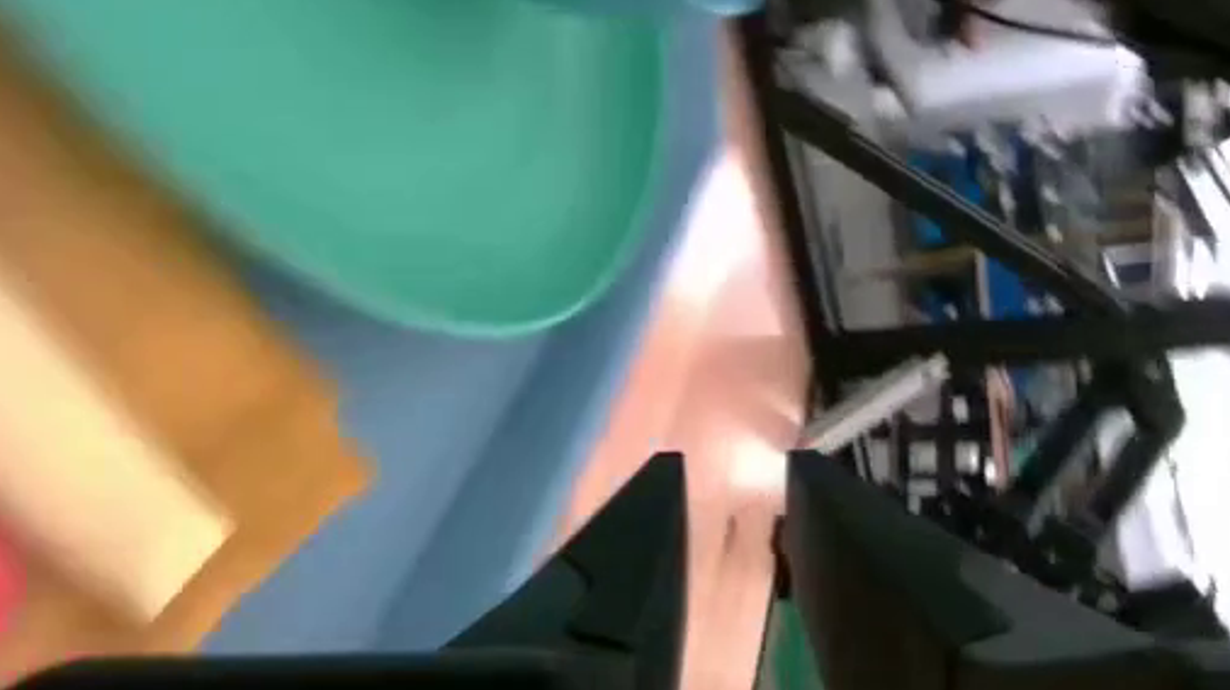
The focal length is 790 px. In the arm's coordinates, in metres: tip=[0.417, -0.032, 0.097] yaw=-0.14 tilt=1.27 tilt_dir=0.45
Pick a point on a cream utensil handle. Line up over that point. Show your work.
Cream utensil handle: at (3, 404)
Spot straight below the gripper: (229, 481)
Offset right in the picture ≈ -0.039 m
Offset up in the picture ≈ 0.010 m
Picture right, in the arm's axes = (cos(yaw), sin(yaw)) = (cos(-0.14), sin(-0.14)) = (0.990, -0.140)
Picture up, in the arm's axes = (-sin(yaw), cos(yaw)) = (0.140, 0.990)
Move = offset right × picture right + offset up × picture up = -0.039 × (0.990, -0.140) + 0.010 × (0.140, 0.990) = (-0.037, 0.015) m
Goal = tip + move = (0.417, -0.032) + (-0.037, 0.015) = (0.380, -0.017) m
Distance to move = √((-0.037)² + 0.015²) = 0.040 m
Already lined up (within 0.02 m)? 0.040 ≥ 0.02, so no
